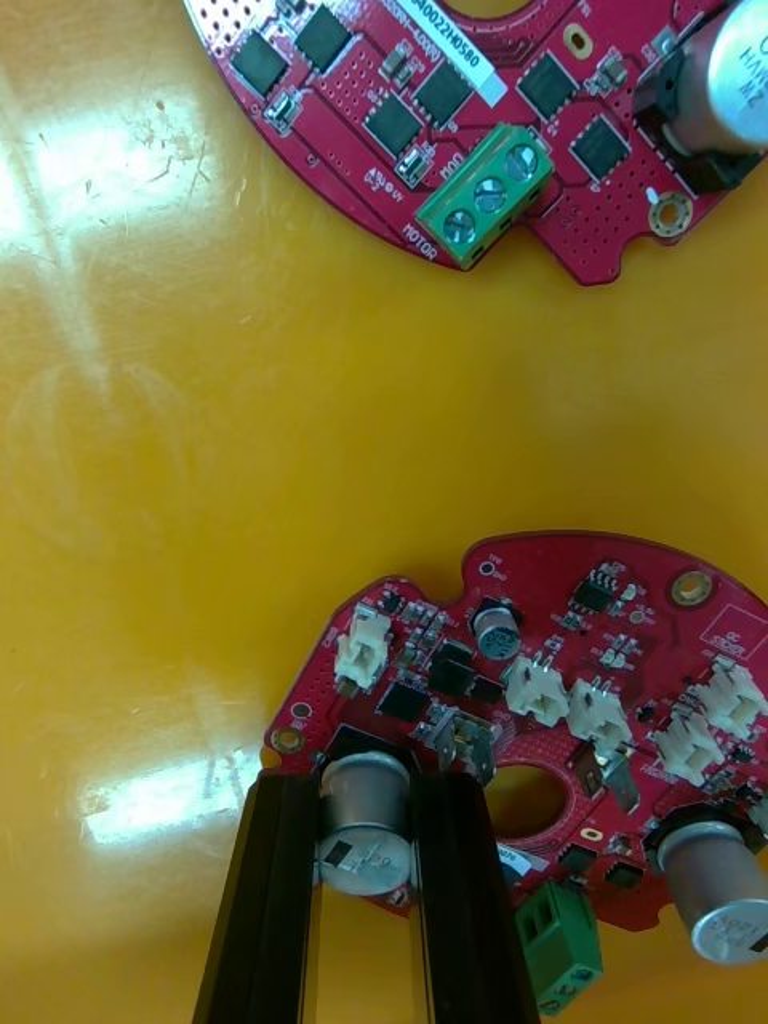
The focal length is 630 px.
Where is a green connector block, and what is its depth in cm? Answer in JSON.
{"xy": [500, 180], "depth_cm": 7.4}
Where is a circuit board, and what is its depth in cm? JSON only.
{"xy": [620, 674], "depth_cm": 9.9}
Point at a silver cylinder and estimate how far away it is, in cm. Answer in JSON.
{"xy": [724, 901], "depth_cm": 9.7}
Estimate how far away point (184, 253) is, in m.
0.091
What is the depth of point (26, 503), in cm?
9.9
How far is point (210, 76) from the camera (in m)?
0.084
